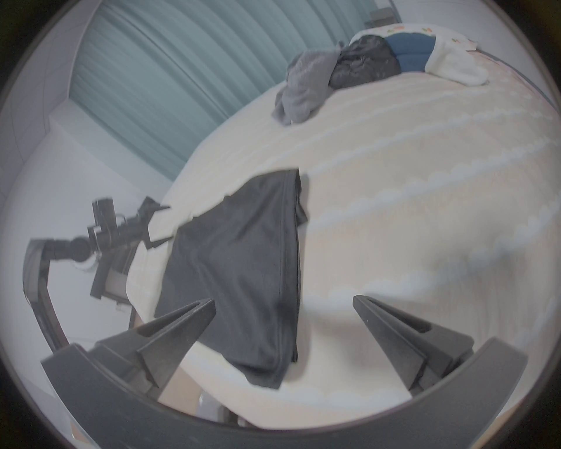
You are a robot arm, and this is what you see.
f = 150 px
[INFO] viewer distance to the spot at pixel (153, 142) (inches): 59
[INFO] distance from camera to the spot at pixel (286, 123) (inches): 12
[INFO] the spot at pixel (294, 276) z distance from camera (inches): 5
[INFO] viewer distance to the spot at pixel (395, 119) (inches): 6
